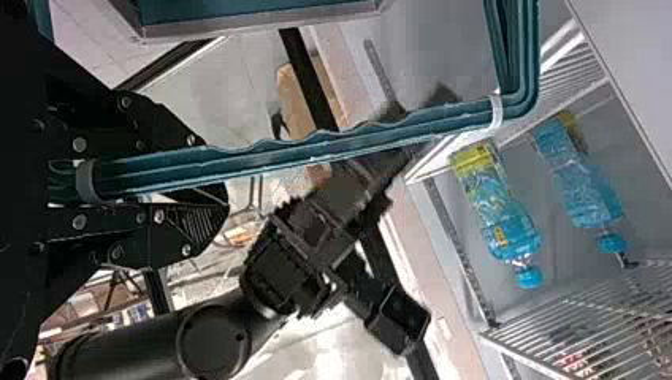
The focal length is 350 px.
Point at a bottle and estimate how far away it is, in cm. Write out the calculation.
Location: (512, 236)
Edge pixels: (481, 227), (522, 206)
Apparent size = √((522 − 481)² + (227 − 206)²) = 46 px
Actual size ≈ 6.0 cm
Depth = focal length × actual size ÷ apparent size = 350 × 6.0 ÷ 46 = 45.7 cm
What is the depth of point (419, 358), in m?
0.577
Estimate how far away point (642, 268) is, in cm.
58.6
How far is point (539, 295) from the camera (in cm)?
60.1
